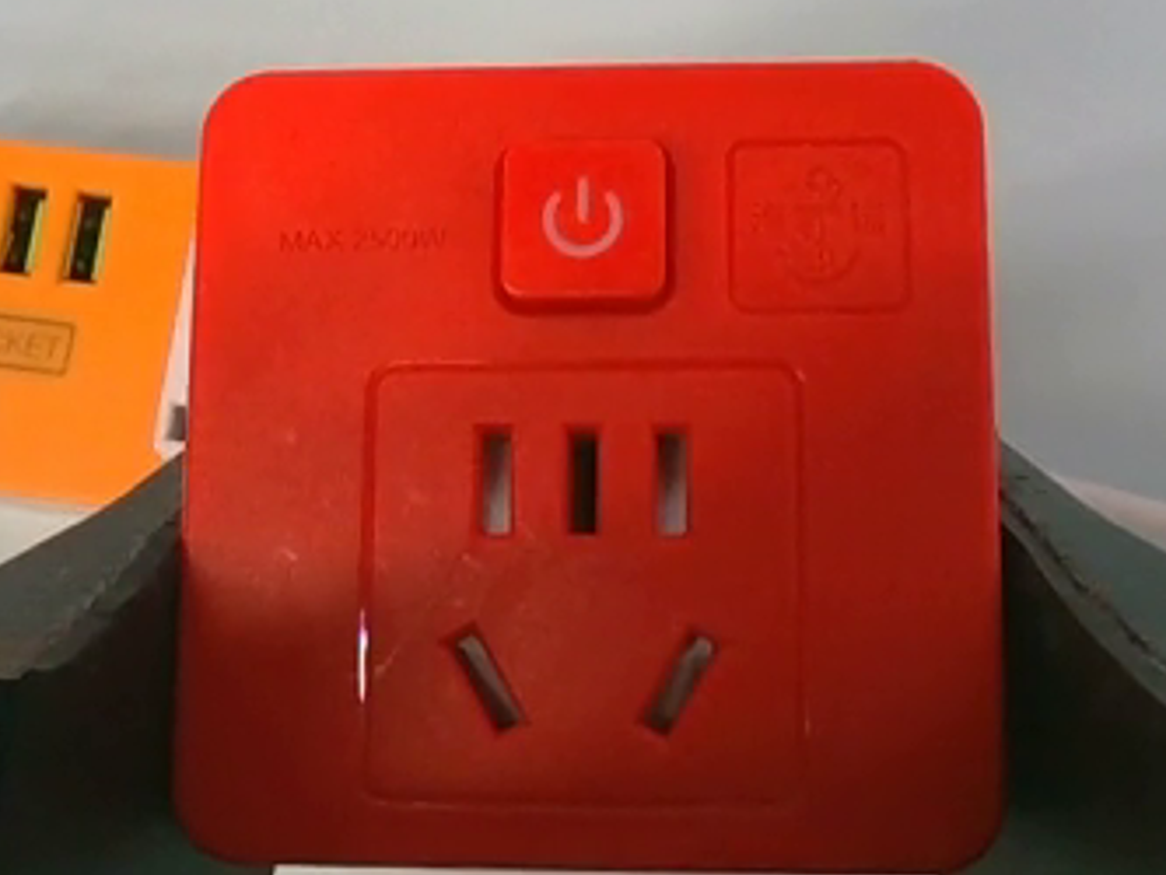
To fit around the red adapter at (593,460), the fingers should spread 65 millimeters.
